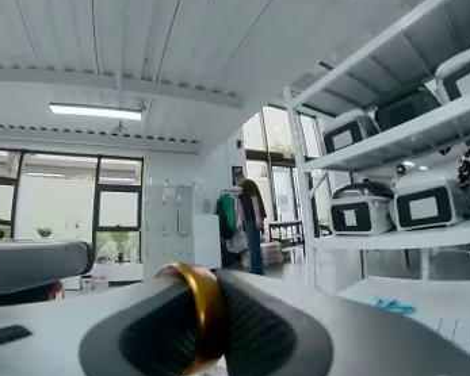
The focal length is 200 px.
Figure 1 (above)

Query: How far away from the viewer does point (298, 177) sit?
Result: 1.18 m
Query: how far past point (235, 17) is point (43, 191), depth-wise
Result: 1.39 m
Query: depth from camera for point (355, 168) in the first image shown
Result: 1.27 m
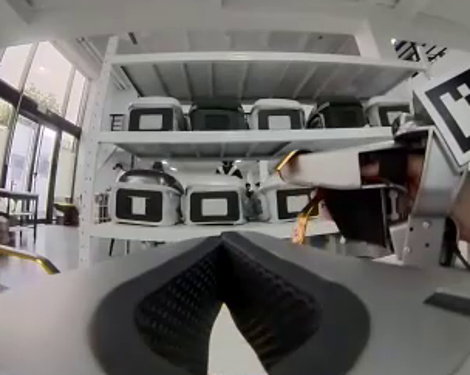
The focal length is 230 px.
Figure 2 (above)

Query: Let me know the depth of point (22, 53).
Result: 2.59 m
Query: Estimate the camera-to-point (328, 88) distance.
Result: 1.51 m
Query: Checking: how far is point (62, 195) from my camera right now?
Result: 4.29 m
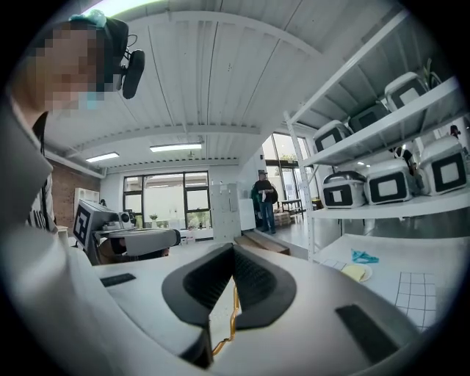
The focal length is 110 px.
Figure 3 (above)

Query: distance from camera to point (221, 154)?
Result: 3.57 m
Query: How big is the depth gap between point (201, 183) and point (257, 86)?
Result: 2.48 m
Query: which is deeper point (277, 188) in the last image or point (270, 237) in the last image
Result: point (277, 188) in the last image
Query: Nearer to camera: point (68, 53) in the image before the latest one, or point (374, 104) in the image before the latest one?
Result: point (374, 104) in the image before the latest one
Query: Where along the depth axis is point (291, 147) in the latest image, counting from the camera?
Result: 4.56 m
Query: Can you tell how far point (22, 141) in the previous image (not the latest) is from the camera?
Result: 3.05 m
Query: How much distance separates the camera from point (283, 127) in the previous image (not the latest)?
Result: 1.22 m
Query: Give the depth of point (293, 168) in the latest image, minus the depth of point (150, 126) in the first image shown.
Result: 1.08 m
